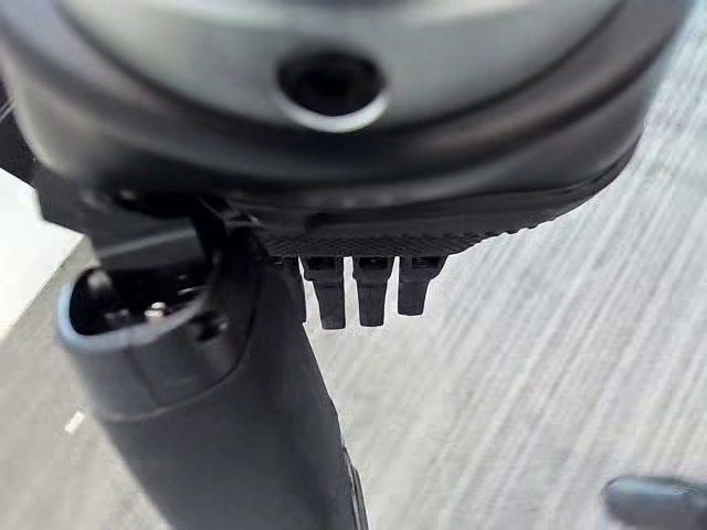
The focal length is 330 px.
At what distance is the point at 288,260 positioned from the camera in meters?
0.113

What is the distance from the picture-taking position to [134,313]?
61 millimetres

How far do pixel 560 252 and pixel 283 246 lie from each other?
618mm

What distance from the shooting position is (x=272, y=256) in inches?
3.19

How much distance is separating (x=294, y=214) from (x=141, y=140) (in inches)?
1.05

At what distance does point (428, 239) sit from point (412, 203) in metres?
0.021

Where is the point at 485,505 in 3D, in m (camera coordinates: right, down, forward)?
(0.193, 0.333, 0.487)

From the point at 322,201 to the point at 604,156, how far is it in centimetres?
5.2

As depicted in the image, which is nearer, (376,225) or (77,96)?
(77,96)

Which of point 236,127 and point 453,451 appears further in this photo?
point 453,451

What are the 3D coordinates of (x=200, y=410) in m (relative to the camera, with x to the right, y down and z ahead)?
(-0.028, 0.024, 0.060)

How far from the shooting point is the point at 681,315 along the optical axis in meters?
0.508

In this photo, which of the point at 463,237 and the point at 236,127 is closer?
the point at 236,127

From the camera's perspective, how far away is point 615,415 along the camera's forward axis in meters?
0.488

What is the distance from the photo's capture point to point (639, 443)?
471mm

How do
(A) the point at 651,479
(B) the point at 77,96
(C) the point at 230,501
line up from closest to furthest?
(B) the point at 77,96, (C) the point at 230,501, (A) the point at 651,479

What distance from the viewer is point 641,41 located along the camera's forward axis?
0.137 feet

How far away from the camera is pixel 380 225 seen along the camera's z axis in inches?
2.91

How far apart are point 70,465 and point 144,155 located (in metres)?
1.038

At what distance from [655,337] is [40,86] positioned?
694 mm

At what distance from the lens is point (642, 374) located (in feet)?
1.626

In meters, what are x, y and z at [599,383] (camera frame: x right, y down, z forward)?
(0.373, 0.161, 0.505)

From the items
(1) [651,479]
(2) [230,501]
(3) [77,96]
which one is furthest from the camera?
(1) [651,479]
